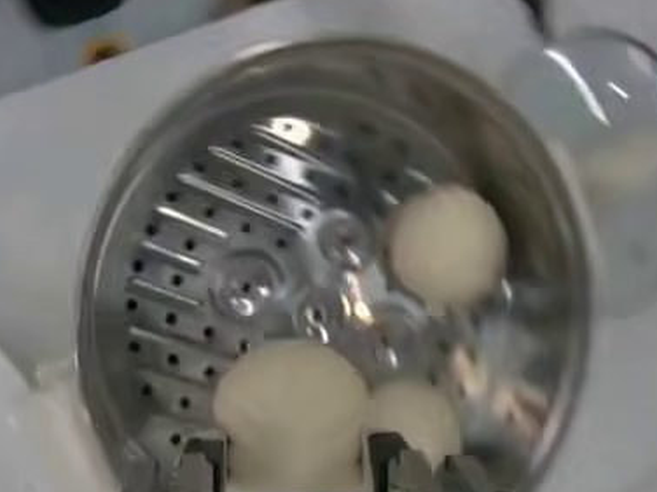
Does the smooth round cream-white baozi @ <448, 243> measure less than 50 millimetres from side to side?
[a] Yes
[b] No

[b] No

